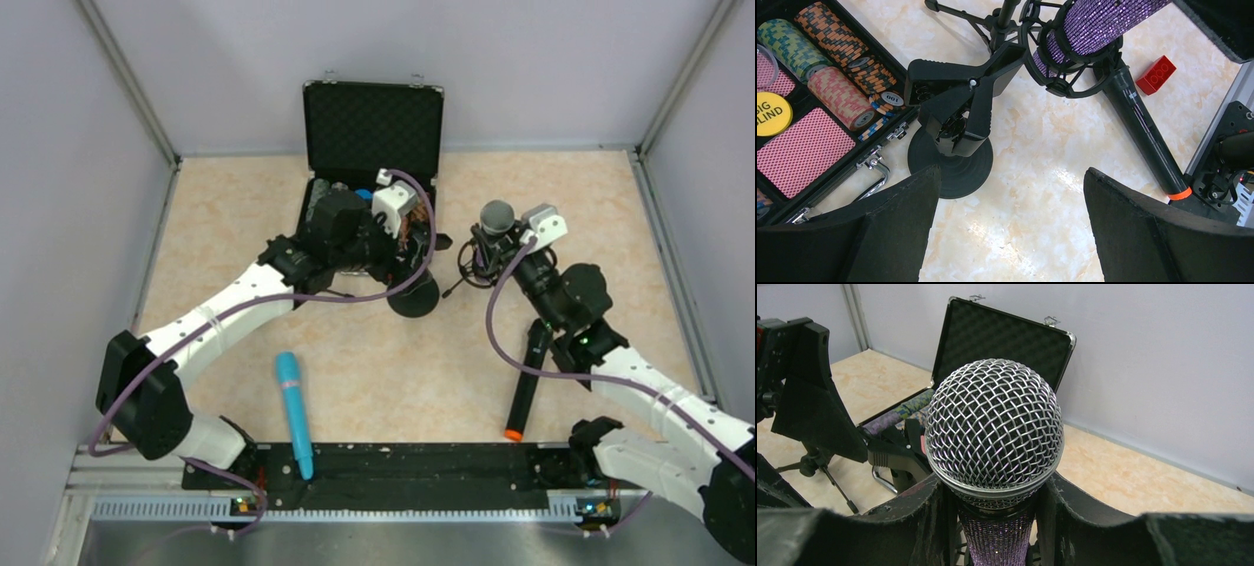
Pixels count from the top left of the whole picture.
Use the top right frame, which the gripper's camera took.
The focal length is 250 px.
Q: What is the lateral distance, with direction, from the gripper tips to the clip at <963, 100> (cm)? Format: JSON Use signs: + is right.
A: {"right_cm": -2.3}
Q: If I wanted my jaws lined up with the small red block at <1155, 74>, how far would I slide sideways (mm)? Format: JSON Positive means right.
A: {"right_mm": 239}
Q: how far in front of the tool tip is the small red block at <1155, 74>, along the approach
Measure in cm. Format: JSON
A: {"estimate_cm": 26.8}
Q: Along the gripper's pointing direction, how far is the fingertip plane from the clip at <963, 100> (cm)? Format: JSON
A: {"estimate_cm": 1.6}
